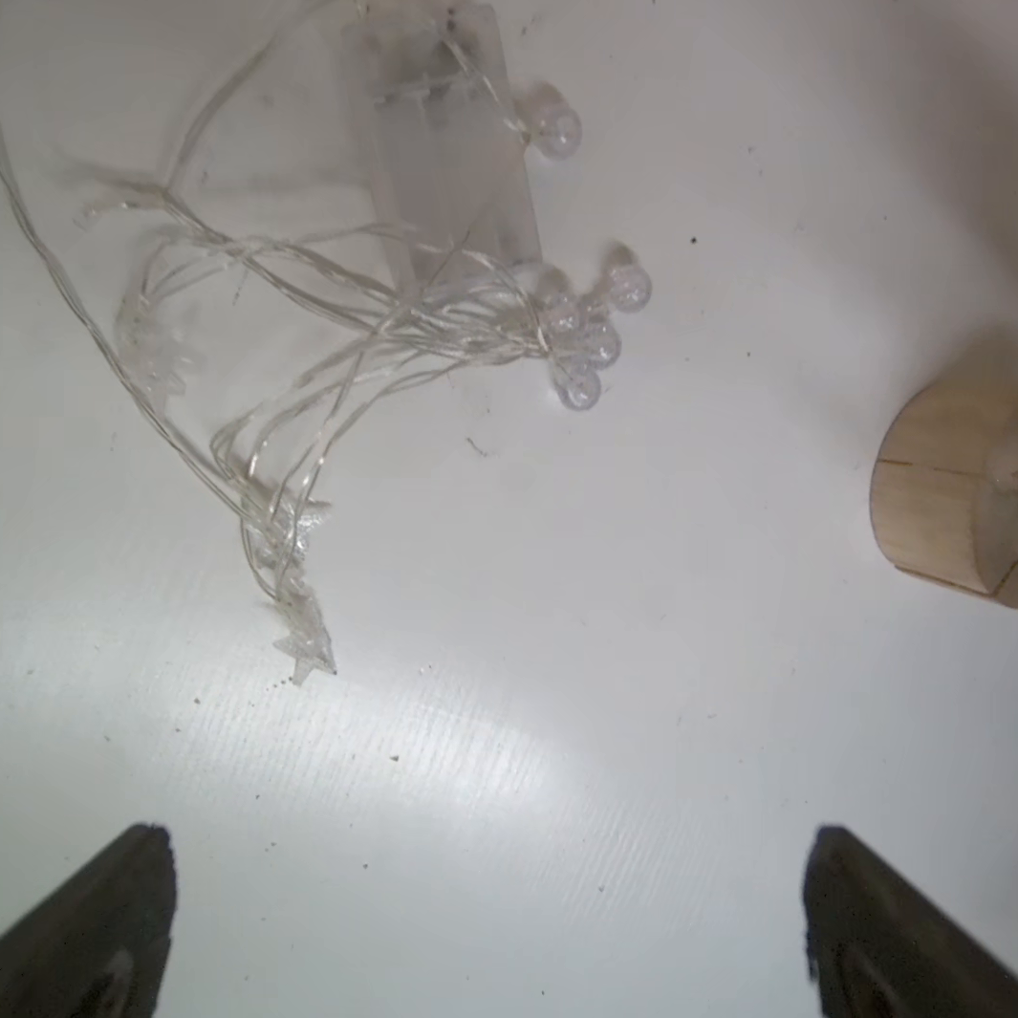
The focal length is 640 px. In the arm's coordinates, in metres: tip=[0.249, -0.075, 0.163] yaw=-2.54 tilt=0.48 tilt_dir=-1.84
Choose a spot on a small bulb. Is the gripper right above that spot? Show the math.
Small bulb: pixel (559, 124)
Going straight down, the gripper lands at: (339, 579)
Gap right in the picture ≈ 0.084 m
Gap up in the picture ≈ 0.153 m
Picture right, in the arm's axes = (cos(yaw), sin(yaw)) = (cos(-2.54), sin(-2.54)) = (-0.824, -0.566)
Picture up, in the arm's axes = (-sin(yaw), cos(yaw)) = (0.566, -0.824)
Move = gap right × picture right + gap up × picture up = 0.084 × (-0.824, -0.566) + 0.153 × (0.566, -0.824) = (0.017, -0.174) m
Target = tip + move = (0.249, -0.075) + (0.017, -0.174) = (0.266, -0.249) m
Distance to move = √(0.017² + (-0.174)²) = 0.175 m
Lined up (within 0.02 m)? 0.175 ≥ 0.02, so no
